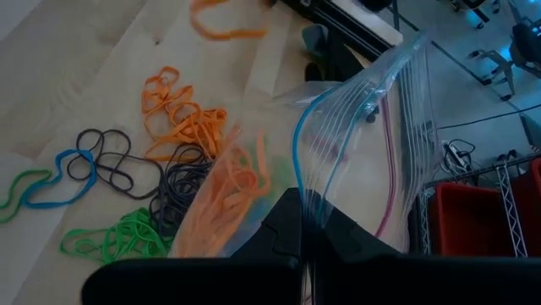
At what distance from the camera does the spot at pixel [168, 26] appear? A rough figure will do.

around 388 mm

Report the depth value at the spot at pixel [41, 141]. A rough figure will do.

around 266 mm

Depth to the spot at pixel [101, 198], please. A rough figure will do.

around 274 mm

